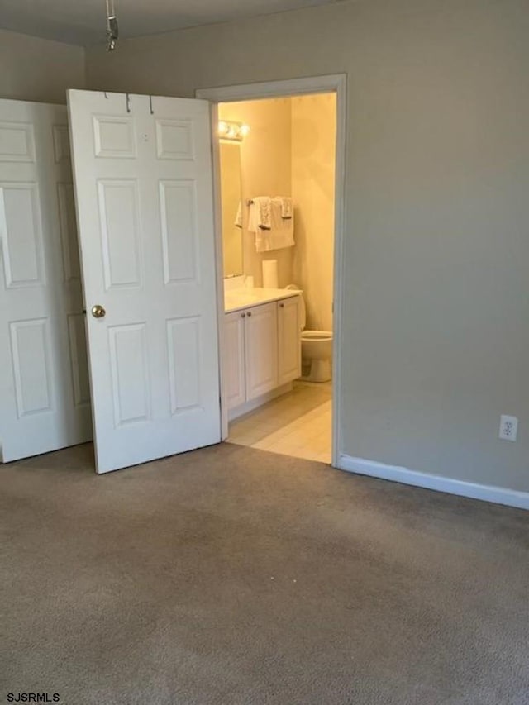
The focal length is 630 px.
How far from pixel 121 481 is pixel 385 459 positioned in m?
1.46

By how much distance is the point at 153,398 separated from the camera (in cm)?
369

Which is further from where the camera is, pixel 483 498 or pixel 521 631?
pixel 483 498

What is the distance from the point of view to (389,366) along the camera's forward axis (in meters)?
3.34

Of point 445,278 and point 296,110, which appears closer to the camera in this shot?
point 445,278

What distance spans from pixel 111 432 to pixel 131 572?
111 cm

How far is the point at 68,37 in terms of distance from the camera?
3.74 metres

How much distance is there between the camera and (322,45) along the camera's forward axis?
125 inches

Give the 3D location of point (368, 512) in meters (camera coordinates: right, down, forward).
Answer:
(0.51, 0.78, 3.10)

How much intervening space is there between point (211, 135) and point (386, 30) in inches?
44.3

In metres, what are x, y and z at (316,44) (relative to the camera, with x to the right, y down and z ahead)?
(0.26, -1.55, 3.19)

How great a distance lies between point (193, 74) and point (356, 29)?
1006mm

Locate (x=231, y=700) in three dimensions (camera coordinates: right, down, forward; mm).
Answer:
(-103, 1067, 1938)

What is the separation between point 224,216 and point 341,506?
257 cm

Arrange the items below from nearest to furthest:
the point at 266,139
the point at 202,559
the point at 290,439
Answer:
1. the point at 202,559
2. the point at 290,439
3. the point at 266,139

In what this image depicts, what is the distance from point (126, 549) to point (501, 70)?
2.67 metres

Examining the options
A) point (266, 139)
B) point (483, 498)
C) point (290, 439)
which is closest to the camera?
point (483, 498)

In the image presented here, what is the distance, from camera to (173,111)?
11.3 ft

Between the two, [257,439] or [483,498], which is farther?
[257,439]

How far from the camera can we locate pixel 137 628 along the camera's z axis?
2268mm

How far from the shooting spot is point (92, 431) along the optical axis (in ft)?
12.5

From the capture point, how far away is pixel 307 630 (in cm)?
225

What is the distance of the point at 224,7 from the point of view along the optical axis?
10.3 ft
